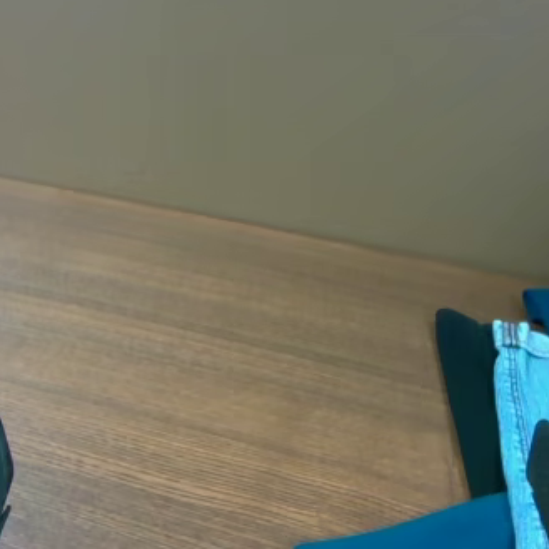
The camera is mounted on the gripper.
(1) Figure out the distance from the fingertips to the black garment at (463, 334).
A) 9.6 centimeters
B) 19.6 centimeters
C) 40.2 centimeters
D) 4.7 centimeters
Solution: C) 40.2 centimeters
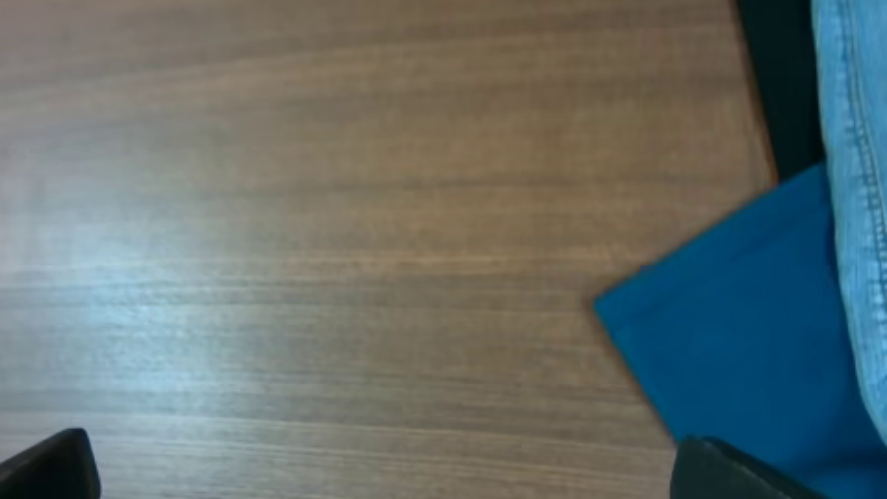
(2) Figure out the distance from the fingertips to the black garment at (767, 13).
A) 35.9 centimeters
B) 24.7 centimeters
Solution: A) 35.9 centimeters
